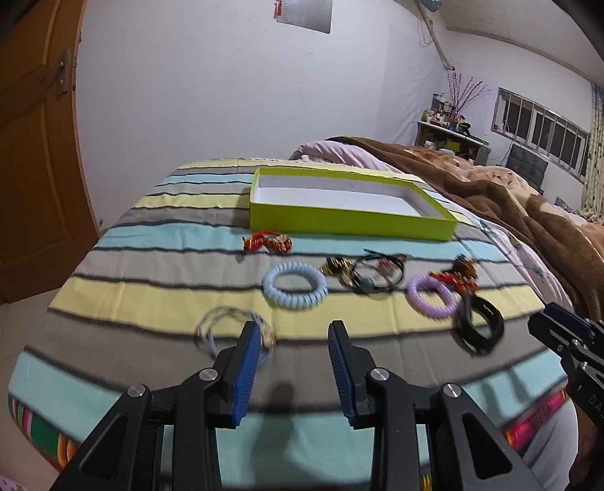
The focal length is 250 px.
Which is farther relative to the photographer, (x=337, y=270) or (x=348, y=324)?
(x=337, y=270)

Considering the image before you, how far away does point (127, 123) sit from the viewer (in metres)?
0.882

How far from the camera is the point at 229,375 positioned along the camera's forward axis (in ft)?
0.240

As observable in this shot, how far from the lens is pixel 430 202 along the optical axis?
0.364 meters

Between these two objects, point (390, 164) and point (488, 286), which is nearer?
point (488, 286)

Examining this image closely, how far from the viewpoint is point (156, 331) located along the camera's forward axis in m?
0.151

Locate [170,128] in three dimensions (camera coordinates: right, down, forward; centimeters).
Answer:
(-67.0, -62.0, 103.9)

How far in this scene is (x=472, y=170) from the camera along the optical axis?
39.81 inches

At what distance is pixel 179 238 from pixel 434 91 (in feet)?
9.652

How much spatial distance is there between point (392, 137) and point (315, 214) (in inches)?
85.66

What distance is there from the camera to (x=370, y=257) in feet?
0.815

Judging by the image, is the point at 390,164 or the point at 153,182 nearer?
the point at 390,164

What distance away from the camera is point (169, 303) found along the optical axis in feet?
0.575

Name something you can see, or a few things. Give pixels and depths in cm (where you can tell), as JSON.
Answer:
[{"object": "black band", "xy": [481, 322]}, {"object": "purple coil ring", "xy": [433, 296]}, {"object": "lime green box", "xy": [347, 221], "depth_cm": 27.9}, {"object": "light blue coil ring", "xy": [295, 284]}, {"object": "thin pale bracelet", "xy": [219, 332]}]

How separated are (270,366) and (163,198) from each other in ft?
1.030

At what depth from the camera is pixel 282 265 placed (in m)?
0.225

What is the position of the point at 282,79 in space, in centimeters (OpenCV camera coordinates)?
(-10.9, -99.8, 122.3)

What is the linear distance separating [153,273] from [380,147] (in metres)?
0.844
